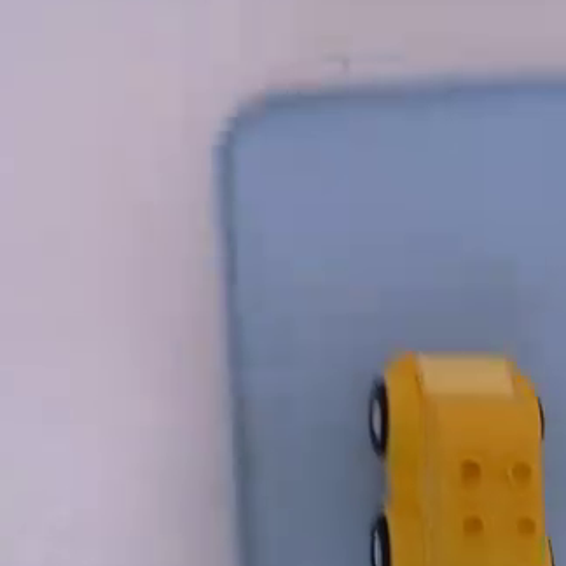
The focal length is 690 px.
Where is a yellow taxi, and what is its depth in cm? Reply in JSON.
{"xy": [455, 490], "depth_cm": 19.4}
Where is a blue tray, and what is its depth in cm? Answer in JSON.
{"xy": [329, 255], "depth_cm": 28.0}
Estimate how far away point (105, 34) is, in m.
0.306
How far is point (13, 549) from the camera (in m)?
0.250
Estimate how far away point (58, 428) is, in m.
0.261
